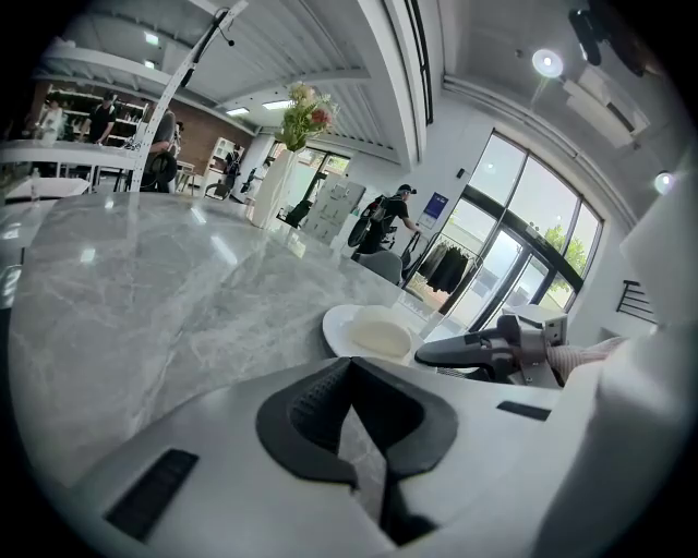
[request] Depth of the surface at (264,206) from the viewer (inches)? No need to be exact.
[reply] roughly 14 inches
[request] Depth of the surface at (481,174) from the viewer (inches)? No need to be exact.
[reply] roughly 97 inches
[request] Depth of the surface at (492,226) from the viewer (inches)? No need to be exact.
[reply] roughly 101 inches
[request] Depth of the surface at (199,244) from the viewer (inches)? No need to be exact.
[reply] roughly 8 inches
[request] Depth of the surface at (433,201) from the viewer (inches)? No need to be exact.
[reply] roughly 108 inches
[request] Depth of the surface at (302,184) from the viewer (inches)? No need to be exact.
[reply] roughly 158 inches
